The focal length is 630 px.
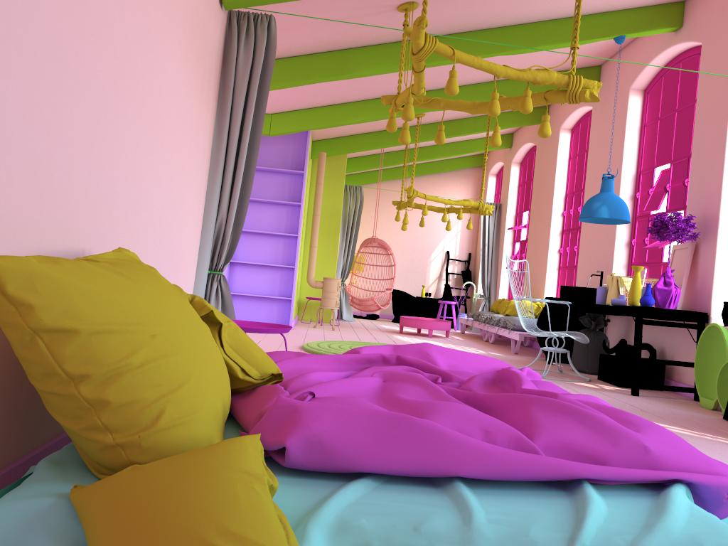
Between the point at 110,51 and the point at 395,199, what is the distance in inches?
495

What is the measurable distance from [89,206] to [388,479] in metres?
1.53

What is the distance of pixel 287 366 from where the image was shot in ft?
8.68

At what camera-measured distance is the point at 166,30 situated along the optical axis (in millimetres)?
3206

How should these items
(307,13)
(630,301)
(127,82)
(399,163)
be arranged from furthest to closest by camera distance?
1. (399,163)
2. (630,301)
3. (307,13)
4. (127,82)

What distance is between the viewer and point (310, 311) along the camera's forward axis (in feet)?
37.7

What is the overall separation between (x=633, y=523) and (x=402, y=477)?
2.05 feet

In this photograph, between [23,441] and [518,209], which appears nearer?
[23,441]

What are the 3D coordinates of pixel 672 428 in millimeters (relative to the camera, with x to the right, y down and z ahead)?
(2102, 1008, 4291)

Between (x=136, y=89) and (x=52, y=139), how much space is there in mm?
881

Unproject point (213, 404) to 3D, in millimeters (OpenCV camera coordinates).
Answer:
(-419, 345, 1757)

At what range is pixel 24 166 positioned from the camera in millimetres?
1871

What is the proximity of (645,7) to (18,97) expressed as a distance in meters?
6.78

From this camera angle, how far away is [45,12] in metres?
1.91

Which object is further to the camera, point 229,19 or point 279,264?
point 279,264

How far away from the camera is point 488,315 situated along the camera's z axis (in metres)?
10.8

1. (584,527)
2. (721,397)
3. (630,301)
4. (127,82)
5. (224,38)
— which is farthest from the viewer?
(630,301)

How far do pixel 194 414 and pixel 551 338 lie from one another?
6787 millimetres

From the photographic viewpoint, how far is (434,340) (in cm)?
993

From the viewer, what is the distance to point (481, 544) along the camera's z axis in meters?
1.50

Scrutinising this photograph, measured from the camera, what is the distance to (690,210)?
628 cm

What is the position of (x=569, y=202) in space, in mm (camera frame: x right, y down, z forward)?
(3272, -1240, 10024)

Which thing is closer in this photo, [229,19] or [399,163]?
[229,19]
